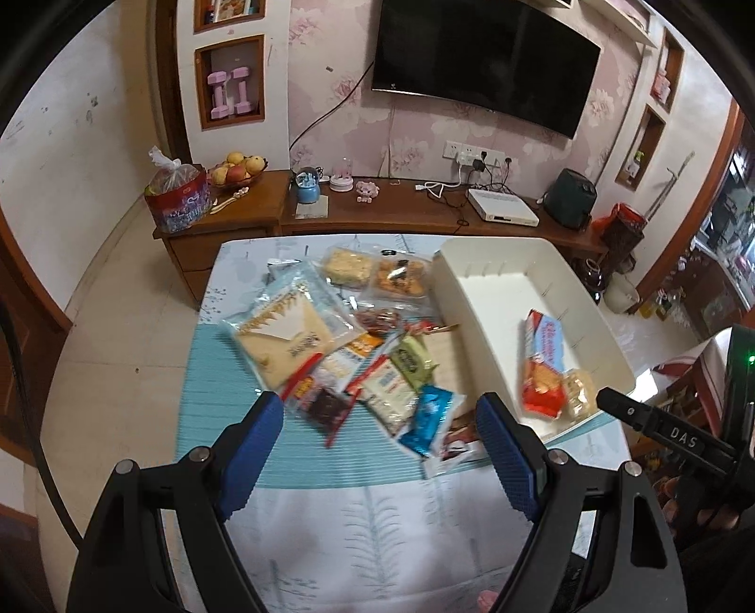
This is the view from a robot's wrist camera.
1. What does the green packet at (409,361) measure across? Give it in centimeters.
4.3 centimeters
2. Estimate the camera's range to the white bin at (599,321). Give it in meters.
0.355 meters
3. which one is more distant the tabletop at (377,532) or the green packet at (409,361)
the green packet
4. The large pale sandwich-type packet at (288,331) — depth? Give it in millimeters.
337 millimeters
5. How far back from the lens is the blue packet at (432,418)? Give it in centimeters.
30.7 centimeters
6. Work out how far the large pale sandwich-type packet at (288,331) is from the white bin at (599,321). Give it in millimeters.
457 millimeters
